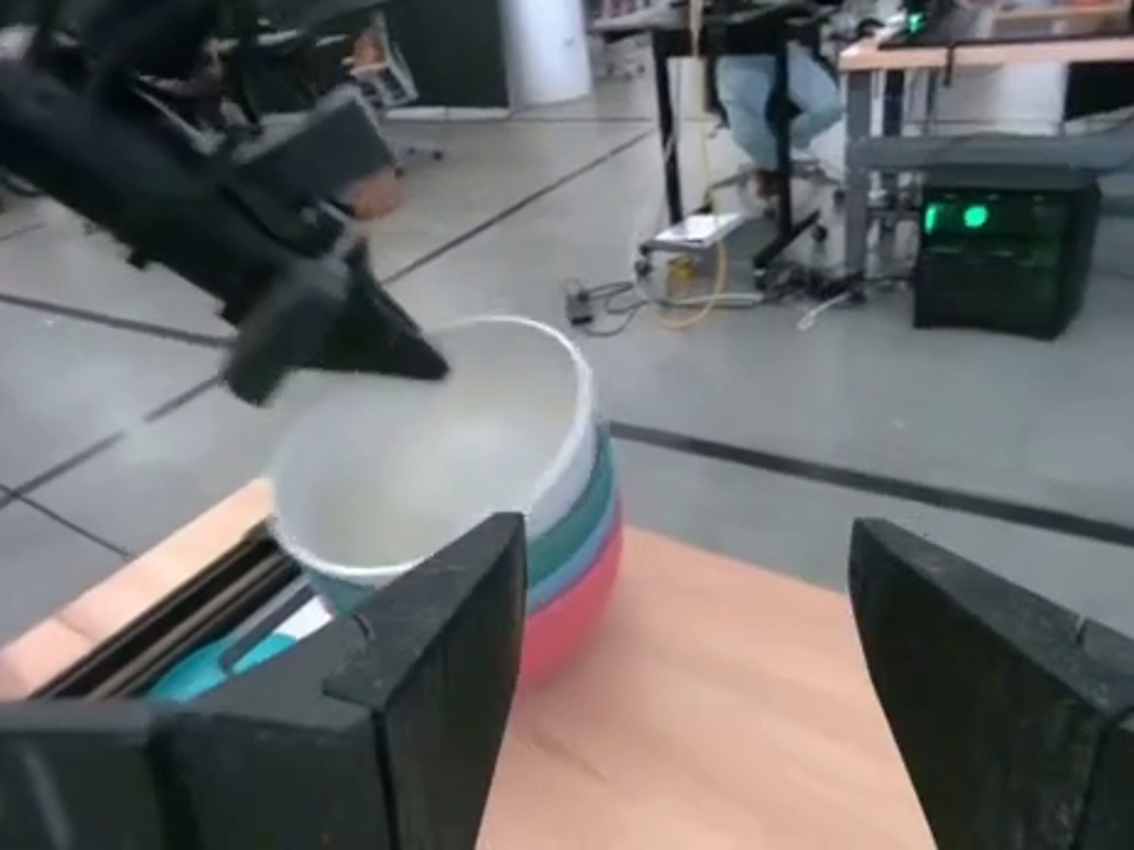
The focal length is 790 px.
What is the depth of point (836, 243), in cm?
292.7
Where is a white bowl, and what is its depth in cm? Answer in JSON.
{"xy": [410, 456], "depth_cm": 40.5}
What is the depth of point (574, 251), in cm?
337.3
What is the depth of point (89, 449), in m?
2.475
